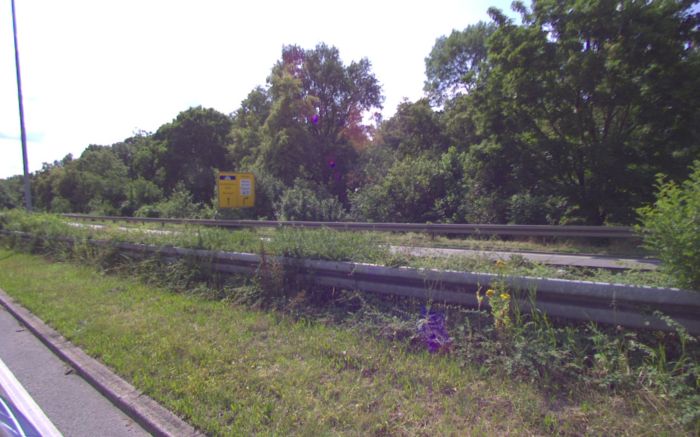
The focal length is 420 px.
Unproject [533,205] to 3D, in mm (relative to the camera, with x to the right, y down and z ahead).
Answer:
(6472, -467, 14930)

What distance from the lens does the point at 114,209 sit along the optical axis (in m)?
51.1

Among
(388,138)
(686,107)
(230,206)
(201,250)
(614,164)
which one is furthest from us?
(388,138)

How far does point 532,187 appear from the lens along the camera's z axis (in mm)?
17204

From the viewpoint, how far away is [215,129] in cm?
6393

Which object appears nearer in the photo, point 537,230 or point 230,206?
point 537,230

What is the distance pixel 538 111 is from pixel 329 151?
23.3m

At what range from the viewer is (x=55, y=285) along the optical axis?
7820 millimetres

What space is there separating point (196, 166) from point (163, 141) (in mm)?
8757

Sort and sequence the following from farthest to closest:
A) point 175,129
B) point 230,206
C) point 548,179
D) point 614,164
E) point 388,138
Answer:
point 175,129 → point 388,138 → point 230,206 → point 548,179 → point 614,164

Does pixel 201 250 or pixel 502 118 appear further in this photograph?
pixel 502 118

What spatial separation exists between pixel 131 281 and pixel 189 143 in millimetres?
60192

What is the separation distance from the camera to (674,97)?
12272mm

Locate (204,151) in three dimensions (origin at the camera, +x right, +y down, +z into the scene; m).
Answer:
(-22.23, -10.01, 64.02)

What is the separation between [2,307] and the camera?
6.72 metres

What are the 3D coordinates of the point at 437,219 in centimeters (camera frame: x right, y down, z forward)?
(426, 3, 2046)

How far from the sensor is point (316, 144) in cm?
3619

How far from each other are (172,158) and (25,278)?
192 ft

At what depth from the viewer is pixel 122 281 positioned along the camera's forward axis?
7548 mm

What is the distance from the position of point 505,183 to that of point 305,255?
14.3m

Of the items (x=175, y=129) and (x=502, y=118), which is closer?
(x=502, y=118)

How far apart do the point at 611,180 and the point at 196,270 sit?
14.7 m

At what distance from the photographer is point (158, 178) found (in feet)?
254
